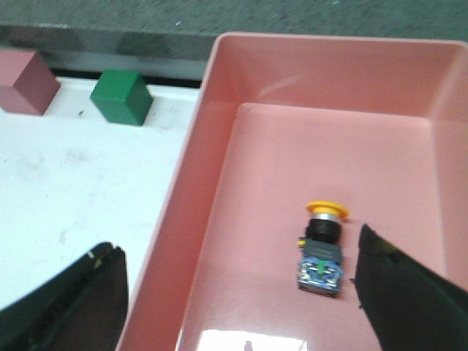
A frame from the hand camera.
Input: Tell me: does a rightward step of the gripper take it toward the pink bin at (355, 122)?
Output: Yep.
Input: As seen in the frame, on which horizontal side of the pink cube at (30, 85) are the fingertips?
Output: Right.
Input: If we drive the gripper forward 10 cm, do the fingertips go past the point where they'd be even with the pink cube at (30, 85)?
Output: Nope.
